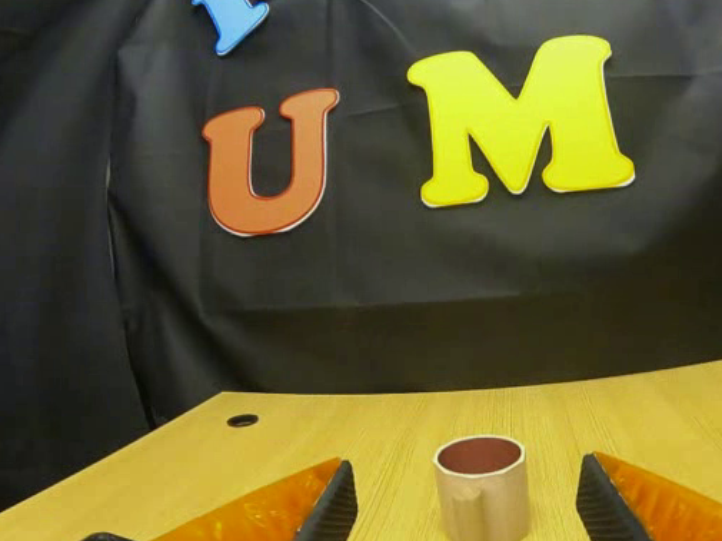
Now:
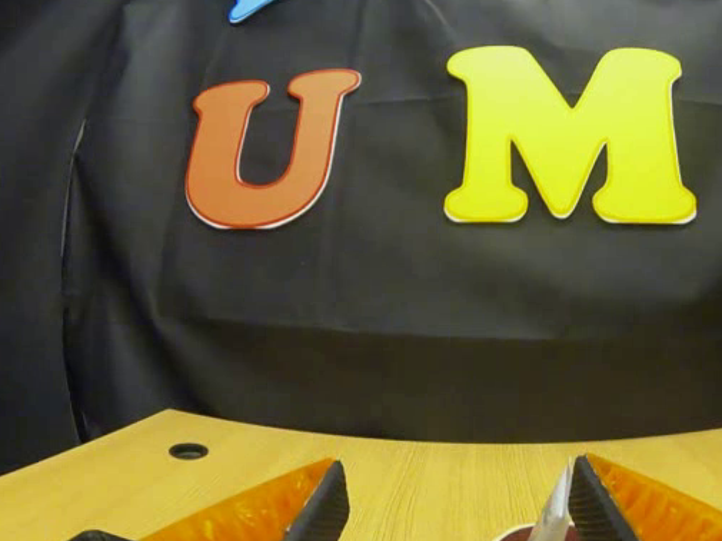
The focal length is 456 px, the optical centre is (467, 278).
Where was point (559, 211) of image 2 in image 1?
[515, 188]
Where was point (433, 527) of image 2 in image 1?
[429, 449]
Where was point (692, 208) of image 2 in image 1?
[631, 171]
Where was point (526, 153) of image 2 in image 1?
[482, 143]
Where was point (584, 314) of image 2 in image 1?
[547, 272]
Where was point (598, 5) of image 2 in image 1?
out of view
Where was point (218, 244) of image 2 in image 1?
[244, 249]
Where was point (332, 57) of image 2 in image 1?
[312, 78]
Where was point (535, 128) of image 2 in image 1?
[487, 120]
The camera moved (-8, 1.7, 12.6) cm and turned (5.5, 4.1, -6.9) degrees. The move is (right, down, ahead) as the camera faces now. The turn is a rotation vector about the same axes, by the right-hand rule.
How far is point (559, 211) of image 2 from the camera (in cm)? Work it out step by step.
Match in image 1: (515, 188)
Lens distortion: too large to triangulate
Depth ≈ 57.3 cm
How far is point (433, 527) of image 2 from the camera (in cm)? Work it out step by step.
Match in image 1: (429, 449)
Lens distortion: too large to triangulate
Depth ≈ 34.9 cm
